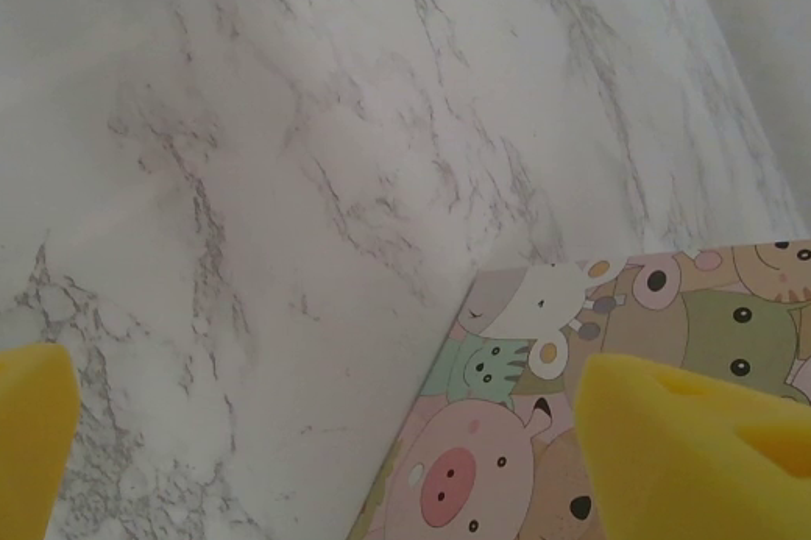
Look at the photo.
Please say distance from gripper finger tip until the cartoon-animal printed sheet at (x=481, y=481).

149 millimeters

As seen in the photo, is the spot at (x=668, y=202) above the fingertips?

yes

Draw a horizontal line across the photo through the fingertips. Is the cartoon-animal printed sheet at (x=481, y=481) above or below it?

below

